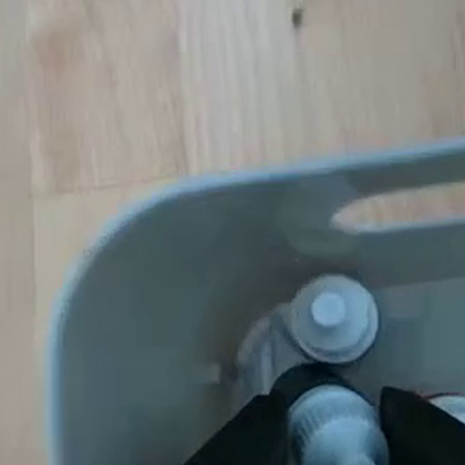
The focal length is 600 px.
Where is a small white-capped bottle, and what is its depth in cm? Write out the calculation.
Pixel: (336, 436)
Edges: (296, 457), (378, 429)
Size in the image = √((378 - 296)² + (457 - 429)²) = 87 px
Actual size ≈ 1.3 cm
Depth = focal length · actual size / size in the image = 600 · 1.3 / 87 = 9.0 cm
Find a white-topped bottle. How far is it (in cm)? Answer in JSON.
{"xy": [333, 316], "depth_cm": 10.8}
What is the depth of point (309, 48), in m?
0.156
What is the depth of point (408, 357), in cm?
13.0
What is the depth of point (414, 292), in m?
0.129
